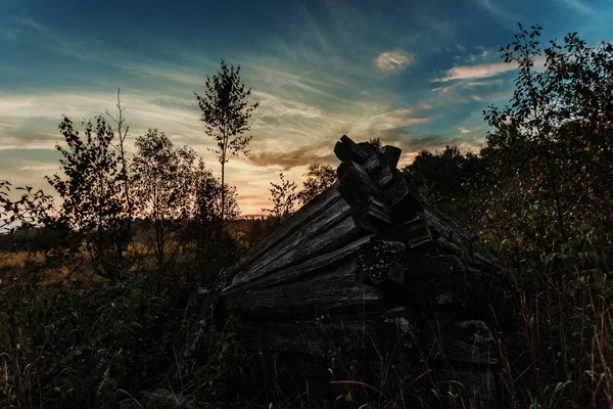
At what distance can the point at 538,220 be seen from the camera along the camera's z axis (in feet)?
17.7

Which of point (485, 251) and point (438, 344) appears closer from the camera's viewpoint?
point (438, 344)

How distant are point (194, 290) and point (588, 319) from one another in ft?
15.8

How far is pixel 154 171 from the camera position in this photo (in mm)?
11938

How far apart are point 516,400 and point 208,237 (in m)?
9.04

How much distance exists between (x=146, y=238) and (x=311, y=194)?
20.5 feet

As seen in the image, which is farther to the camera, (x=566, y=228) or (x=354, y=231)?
(x=566, y=228)

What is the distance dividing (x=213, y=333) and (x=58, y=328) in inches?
76.8

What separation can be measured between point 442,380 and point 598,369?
1045 mm

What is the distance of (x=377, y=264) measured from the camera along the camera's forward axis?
333 centimetres

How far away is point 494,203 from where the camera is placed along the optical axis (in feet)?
26.7

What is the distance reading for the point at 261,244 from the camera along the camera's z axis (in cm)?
532

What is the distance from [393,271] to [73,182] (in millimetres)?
8124

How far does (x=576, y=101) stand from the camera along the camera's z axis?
5.08 metres

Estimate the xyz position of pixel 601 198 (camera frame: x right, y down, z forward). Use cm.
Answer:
(370, -7, 481)

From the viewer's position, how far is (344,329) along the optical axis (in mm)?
3539

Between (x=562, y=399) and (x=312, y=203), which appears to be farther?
(x=312, y=203)

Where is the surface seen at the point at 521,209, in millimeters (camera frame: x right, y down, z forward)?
(3419, 73, 6094)

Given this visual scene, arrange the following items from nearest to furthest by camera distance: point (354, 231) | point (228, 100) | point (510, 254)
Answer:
point (354, 231), point (510, 254), point (228, 100)

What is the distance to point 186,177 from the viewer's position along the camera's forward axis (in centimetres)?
1226

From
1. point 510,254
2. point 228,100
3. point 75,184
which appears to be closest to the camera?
point 510,254

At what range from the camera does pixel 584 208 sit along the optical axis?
200 inches

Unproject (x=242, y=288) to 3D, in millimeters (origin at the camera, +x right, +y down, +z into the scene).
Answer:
(-778, 1027, 4668)
